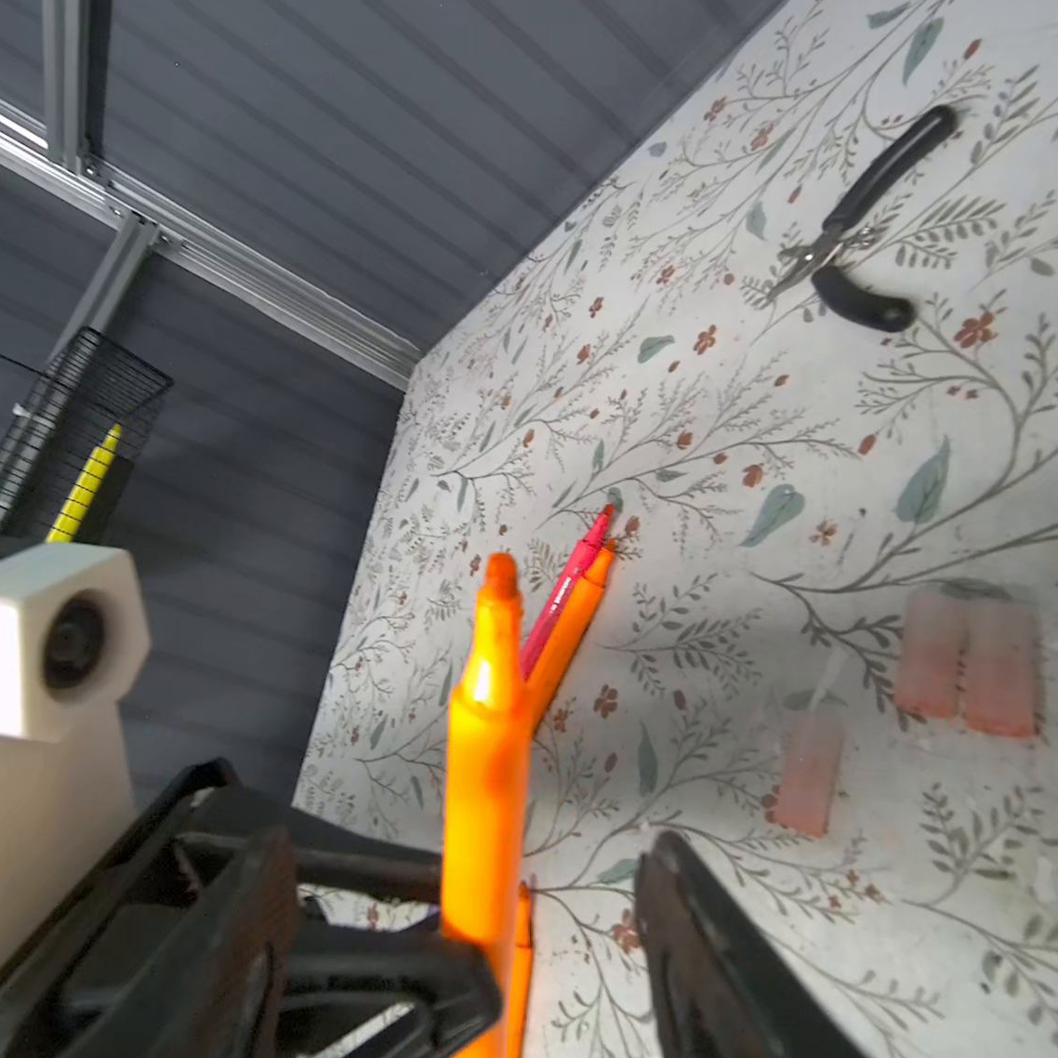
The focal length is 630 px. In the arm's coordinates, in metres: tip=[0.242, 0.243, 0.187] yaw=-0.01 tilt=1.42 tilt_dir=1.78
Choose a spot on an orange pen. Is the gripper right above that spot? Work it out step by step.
Orange pen: at (491, 726)
Spot straight below the gripper: (1018, 1016)
Offset right in the image: about 0.006 m (as if seen from straight overhead; perspective puts the point's pixel left of the landing spot)
Offset up in the image: about 0.020 m
Image right, in the arm's axes = (cos(yaw), sin(yaw)) = (cos(-0.01), sin(-0.01)) = (1.000, -0.010)
Image up, in the arm's axes = (-sin(yaw), cos(yaw)) = (0.010, 1.000)
Move = offset right * image right + offset up * image up = 0.006 * (1.000, -0.010) + 0.020 * (0.010, 1.000) = (0.006, 0.020) m
Target = tip + move = (0.242, 0.243) + (0.006, 0.020) = (0.248, 0.263) m
Distance to move = sqrt(0.006^2 + 0.020^2) = 0.021 m
Lined up (within 0.02 m)? 0.021 >= 0.02, so no
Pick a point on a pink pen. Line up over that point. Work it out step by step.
Pink pen: at (589, 544)
Spot straight below the gripper: (1018, 1016)
Offset right in the image: about -0.089 m
Offset up in the image: about 0.225 m
Image right, in the arm's axes = (cos(yaw), sin(yaw)) = (cos(-0.01), sin(-0.01)) = (1.000, -0.010)
Image up, in the arm's axes = (-sin(yaw), cos(yaw)) = (0.010, 1.000)
Move = offset right * image right + offset up * image up = -0.089 * (1.000, -0.010) + 0.225 * (0.010, 1.000) = (-0.087, 0.226) m
Target = tip + move = (0.242, 0.243) + (-0.087, 0.226) = (0.155, 0.469) m
Distance to move = sqrt((-0.087)^2 + 0.226^2) = 0.242 m
Lined up to begin with (within 0.02 m)? 0.242 >= 0.02, so no
